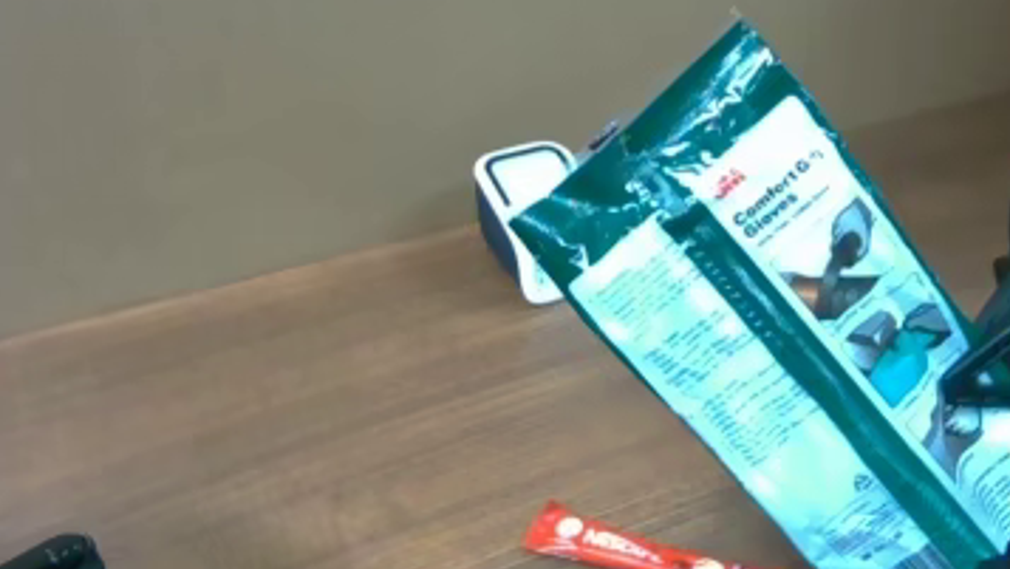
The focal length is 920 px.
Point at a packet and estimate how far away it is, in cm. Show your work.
Pixel: (714, 239)
Endpoints: (717, 454), (928, 275)
Apparent size = sqrt((928 - 717)^2 + (454 - 275)^2) = 277 px
Physical size: about 11.6 cm
Depth = focal length * physical size / apparent size = 920 * 11.6 / 277 = 38.5 cm
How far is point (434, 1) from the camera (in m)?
0.74
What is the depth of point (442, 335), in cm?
70.8
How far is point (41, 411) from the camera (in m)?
0.65
